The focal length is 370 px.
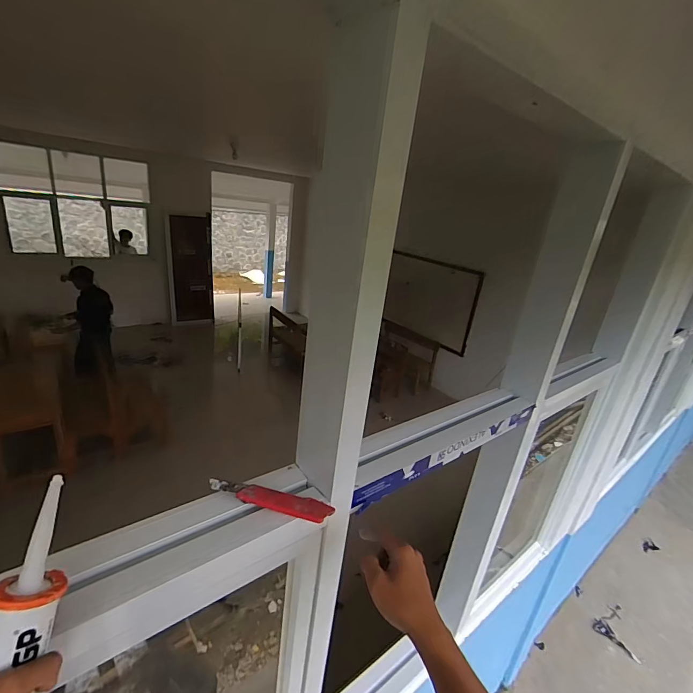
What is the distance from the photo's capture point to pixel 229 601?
223.7cm

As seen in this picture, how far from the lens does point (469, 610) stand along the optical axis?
119.8 cm

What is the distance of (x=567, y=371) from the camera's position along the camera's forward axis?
3.925 feet

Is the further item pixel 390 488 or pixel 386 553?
pixel 390 488

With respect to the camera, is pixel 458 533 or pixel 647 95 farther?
pixel 458 533

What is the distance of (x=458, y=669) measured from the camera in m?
0.390

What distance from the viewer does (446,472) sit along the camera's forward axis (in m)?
1.170

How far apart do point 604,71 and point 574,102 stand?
96mm

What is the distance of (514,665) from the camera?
6.835 feet

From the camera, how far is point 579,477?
1.518 m

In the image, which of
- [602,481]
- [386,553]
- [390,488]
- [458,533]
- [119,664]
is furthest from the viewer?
[602,481]

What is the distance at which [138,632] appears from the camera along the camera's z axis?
476mm

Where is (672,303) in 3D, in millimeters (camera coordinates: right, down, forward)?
(1123, -149, 1290)

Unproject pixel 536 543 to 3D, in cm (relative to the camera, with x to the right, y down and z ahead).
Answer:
(79.5, 82.4, 156.8)

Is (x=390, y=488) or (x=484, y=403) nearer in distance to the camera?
(x=390, y=488)

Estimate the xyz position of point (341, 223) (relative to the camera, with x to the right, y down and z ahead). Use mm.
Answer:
(-6, -151, 461)

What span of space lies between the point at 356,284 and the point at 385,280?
0.040m

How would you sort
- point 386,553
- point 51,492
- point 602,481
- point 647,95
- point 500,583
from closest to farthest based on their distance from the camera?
point 51,492, point 386,553, point 647,95, point 500,583, point 602,481

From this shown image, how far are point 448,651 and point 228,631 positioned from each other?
2326mm

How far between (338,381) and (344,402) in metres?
0.028

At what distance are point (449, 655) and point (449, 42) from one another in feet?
5.246

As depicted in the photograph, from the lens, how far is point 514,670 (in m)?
2.081

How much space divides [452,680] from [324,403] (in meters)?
0.330
